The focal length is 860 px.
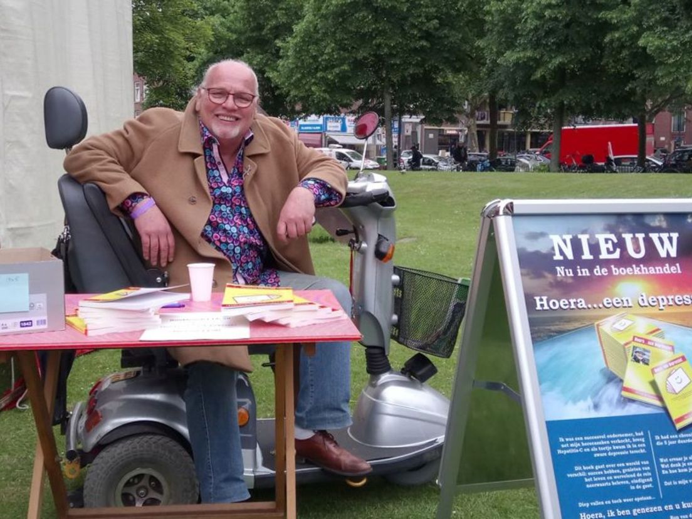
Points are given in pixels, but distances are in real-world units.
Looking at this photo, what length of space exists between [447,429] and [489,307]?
1.47ft

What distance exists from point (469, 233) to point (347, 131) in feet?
133

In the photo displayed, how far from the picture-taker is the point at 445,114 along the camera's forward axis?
33.6 metres

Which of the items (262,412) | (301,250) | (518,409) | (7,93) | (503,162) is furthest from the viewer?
(503,162)

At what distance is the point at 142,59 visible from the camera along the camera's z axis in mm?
26547

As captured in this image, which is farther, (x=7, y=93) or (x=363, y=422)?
(x=7, y=93)

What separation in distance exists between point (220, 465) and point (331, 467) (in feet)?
1.40

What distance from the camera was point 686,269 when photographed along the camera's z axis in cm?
238

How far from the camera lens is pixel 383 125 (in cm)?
3350

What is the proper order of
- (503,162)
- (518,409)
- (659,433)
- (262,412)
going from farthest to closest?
1. (503,162)
2. (262,412)
3. (518,409)
4. (659,433)

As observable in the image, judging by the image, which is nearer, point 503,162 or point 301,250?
point 301,250

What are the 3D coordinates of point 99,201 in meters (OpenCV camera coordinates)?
(-0.83, -0.20, 2.89)

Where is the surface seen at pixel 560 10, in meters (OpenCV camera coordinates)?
(6.94, -8.04, 27.77)

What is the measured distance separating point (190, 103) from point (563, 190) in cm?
1535

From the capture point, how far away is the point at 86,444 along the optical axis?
296cm

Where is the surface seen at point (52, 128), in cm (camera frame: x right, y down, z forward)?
(-99, -44, 291)

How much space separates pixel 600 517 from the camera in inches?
82.8

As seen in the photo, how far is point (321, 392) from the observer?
3.02 metres

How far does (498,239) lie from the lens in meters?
2.26

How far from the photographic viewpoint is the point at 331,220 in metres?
3.46

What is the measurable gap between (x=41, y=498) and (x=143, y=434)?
1.38 feet

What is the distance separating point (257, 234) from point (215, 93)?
54 centimetres

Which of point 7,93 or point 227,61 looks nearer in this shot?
point 227,61
